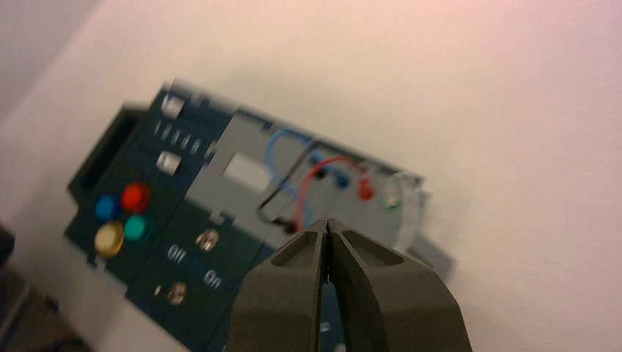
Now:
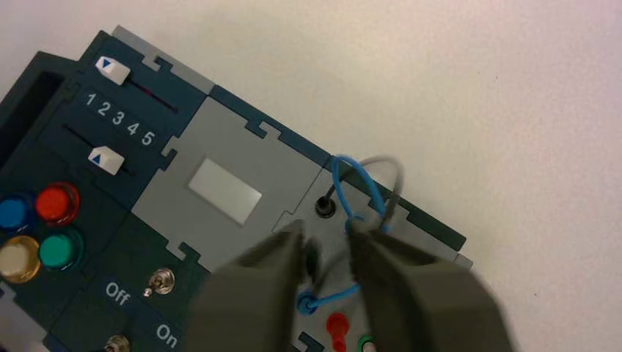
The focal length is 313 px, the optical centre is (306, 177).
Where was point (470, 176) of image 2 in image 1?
[437, 156]
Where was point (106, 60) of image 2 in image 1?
[169, 98]
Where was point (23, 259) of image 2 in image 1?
[112, 238]
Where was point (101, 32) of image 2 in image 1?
[165, 82]
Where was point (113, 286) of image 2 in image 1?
[174, 247]
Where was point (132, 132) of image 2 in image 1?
[185, 143]
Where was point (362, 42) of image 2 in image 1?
[344, 75]
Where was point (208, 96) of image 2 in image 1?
[235, 114]
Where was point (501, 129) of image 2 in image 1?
[456, 119]
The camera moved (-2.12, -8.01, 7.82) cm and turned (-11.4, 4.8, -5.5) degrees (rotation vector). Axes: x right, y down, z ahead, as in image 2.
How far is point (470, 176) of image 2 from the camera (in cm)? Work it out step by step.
Same point in image 1: (437, 156)
Lens distortion: small
Without the rotation = (437, 156) rotated by (11.4, -4.8, 5.5) degrees = (415, 105)
Parallax in y = 105 − 176 = -71 px
Pixels from centre = 105 − 177 = -72 px
Depth = (focal length × move down − pixels from centre × move ahead) / parallax = (313 × (-8.01) − (-72) × 7.82) / (-71) = (-2507.13 − (-563.04)) / (-71) = -1944.09 / (-71) = 27.4 cm
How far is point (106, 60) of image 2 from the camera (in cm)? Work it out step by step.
Same point in image 1: (169, 98)
Lens distortion: small
Without the rotation = (169, 98) rotated by (11.4, -4.8, 5.5) degrees = (136, 6)
Parallax in y = 6 − 60 = -54 px
Pixels from centre = 6 − 177 = -171 px
Depth = (focal length × move down − pixels from centre × move ahead) / parallax = (313 × (-8.01) − (-171) × 7.82) / (-54) = (-2507.13 − (-1337.22)) / (-54) = -1169.91 / (-54) = 21.7 cm
